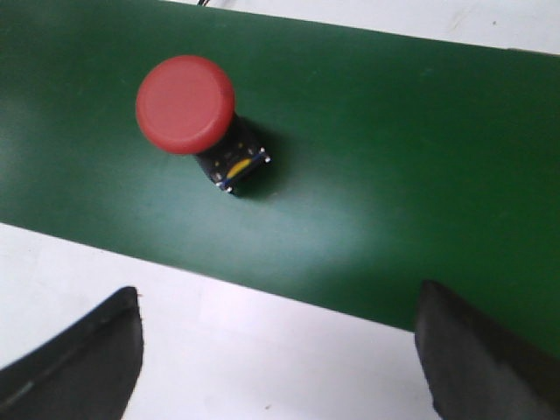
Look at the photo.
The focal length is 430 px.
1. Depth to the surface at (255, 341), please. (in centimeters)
28.5 centimeters or so.
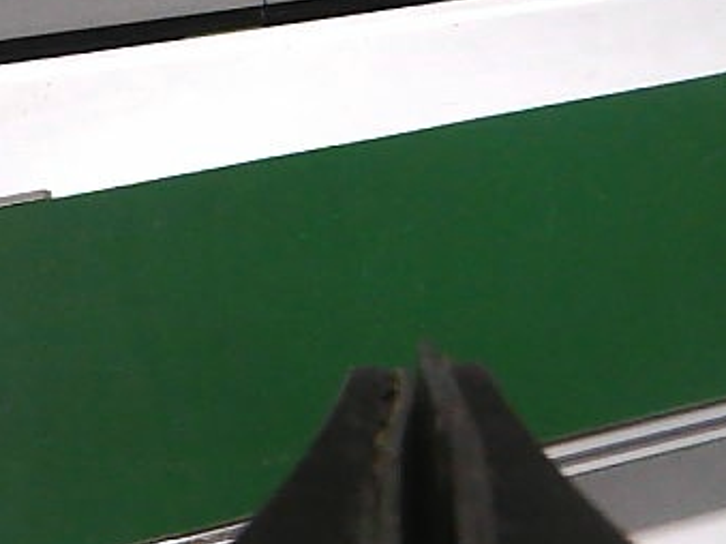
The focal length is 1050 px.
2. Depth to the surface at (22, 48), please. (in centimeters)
56.9 centimeters or so.
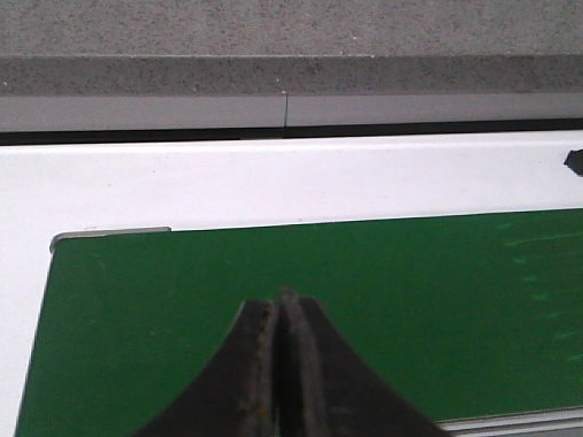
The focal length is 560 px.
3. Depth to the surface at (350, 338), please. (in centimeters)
33.9 centimeters or so.
